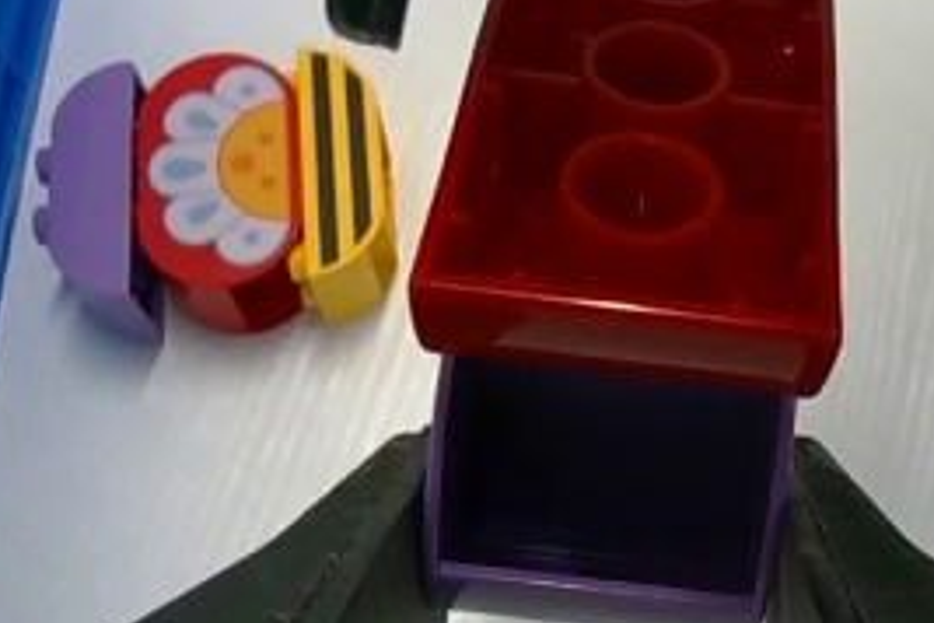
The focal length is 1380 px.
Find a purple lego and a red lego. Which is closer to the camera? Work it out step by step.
Purple lego: pixel (82, 222), depth ≈ 31.9 cm
Red lego: pixel (634, 211), depth ≈ 11.4 cm
Depths: 11.4 < 31.9
Closer to the camera: red lego
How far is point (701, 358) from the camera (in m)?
0.10
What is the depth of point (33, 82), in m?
0.36
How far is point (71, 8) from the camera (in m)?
0.38
